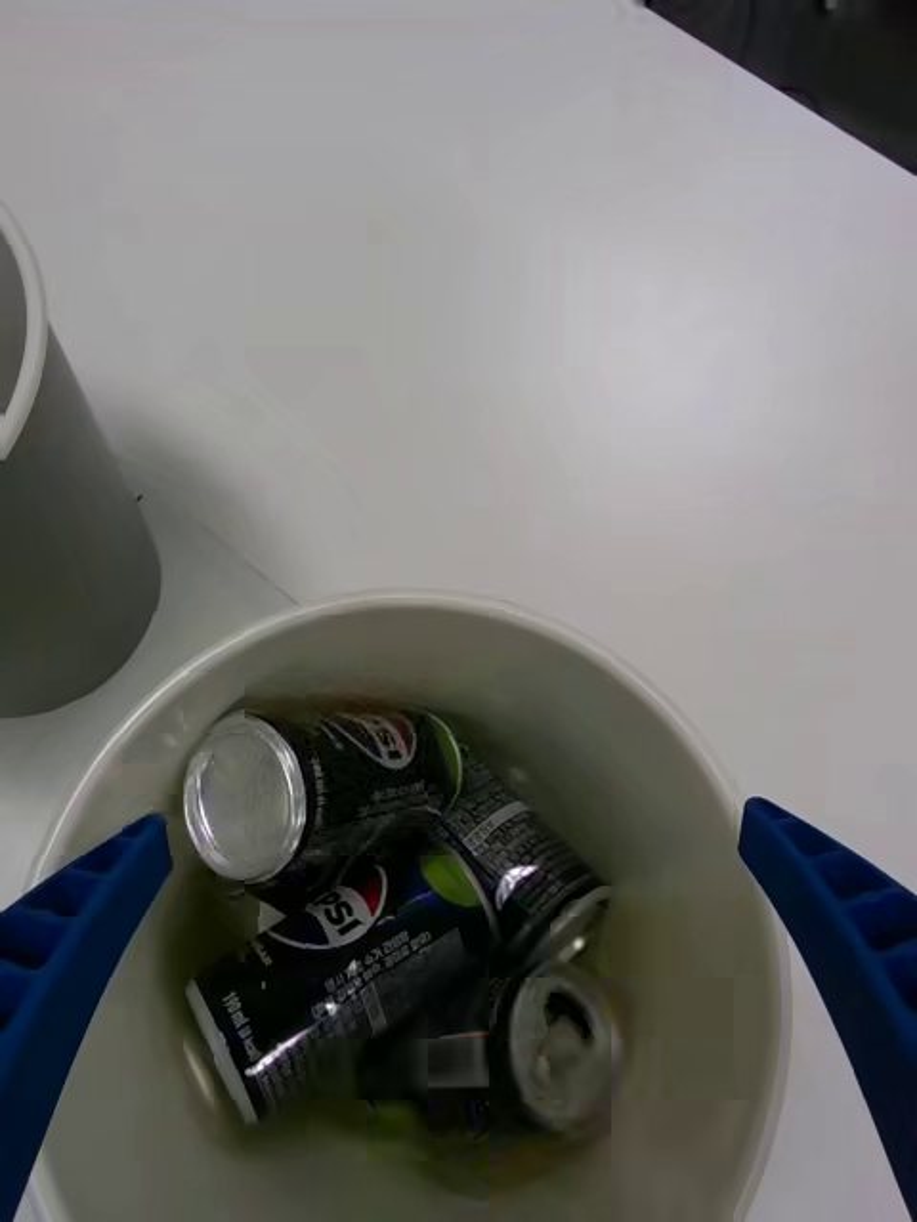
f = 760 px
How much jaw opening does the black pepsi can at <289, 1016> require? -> 5.3 cm
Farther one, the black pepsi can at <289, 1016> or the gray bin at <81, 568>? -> The gray bin
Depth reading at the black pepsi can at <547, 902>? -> 29.4 cm
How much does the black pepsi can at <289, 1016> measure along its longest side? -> 10.6 cm
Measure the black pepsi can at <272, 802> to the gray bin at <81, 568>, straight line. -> 16.3 cm
